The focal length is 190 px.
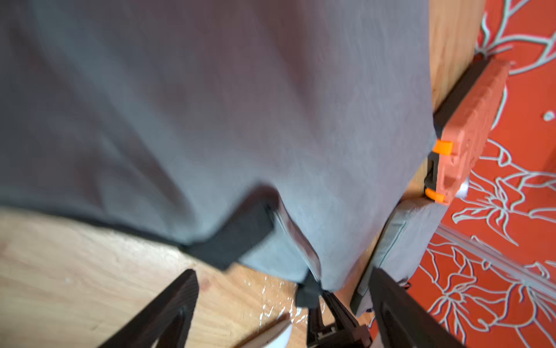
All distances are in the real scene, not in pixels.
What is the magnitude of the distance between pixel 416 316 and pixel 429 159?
18.64 inches

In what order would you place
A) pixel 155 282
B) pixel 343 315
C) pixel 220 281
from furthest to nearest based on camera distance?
pixel 343 315
pixel 220 281
pixel 155 282

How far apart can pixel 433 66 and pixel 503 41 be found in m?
0.21

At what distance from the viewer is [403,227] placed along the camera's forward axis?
15.80 inches

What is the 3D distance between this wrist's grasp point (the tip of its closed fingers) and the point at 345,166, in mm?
124

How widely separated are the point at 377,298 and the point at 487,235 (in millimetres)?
927

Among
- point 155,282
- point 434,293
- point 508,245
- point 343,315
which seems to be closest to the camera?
point 155,282

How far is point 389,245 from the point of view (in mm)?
417

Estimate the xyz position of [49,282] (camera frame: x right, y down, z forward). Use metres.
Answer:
(-0.137, 0.063, 0.116)

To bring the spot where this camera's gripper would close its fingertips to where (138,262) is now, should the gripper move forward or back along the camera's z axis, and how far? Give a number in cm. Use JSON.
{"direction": "forward", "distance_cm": 4.7}

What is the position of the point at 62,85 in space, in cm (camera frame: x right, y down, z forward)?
(-9.5, -3.4, 8.5)

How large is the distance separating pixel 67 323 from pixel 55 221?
0.241 ft

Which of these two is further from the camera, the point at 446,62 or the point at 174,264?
the point at 446,62

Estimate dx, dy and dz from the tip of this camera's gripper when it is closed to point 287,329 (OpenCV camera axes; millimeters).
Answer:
(12, 173, 196)

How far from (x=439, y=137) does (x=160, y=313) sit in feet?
1.47

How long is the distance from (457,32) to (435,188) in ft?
0.99

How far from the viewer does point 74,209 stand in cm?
11.1

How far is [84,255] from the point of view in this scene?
0.399 ft

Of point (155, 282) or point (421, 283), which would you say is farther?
point (421, 283)

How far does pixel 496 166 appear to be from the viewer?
0.52 meters

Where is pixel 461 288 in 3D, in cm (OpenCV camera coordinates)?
(68.2, 41.8, 72.7)

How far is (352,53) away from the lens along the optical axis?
0.500 feet

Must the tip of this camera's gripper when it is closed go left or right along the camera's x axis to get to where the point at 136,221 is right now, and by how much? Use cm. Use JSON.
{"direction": "left", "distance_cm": 9.7}

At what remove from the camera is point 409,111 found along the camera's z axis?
24.8 cm

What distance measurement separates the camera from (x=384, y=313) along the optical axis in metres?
0.08

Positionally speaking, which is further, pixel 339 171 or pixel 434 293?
pixel 434 293

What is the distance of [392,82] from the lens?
195mm
